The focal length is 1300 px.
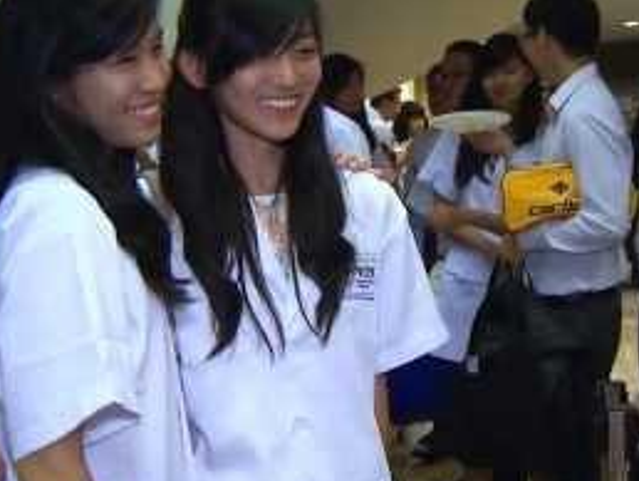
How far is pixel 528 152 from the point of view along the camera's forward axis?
14.0ft

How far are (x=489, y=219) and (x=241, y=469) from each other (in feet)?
9.38

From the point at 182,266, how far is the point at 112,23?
318 millimetres

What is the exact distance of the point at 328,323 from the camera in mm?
1711

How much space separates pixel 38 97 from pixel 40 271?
0.24 metres

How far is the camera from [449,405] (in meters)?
4.15

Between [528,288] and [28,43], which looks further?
[528,288]

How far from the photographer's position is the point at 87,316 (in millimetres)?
1492

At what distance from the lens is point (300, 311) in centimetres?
171

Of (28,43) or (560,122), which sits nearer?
(28,43)

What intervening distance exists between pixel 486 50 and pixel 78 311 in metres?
3.24

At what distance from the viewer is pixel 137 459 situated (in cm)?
157

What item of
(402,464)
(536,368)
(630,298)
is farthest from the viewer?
(630,298)

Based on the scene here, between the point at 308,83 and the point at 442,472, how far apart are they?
425 centimetres

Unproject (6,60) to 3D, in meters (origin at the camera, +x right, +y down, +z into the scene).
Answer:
(-0.38, -0.22, 1.64)

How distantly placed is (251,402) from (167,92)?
45cm

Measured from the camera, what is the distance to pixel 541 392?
3861mm

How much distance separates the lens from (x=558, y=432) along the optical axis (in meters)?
3.81

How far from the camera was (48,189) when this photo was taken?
156 centimetres

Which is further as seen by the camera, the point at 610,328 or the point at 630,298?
the point at 630,298

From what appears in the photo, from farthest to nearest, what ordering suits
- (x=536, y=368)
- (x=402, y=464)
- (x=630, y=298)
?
1. (x=630, y=298)
2. (x=402, y=464)
3. (x=536, y=368)

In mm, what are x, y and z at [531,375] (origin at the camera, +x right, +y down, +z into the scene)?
(634, 405, 3891)

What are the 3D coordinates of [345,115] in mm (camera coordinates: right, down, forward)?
(109, -521, 5428)
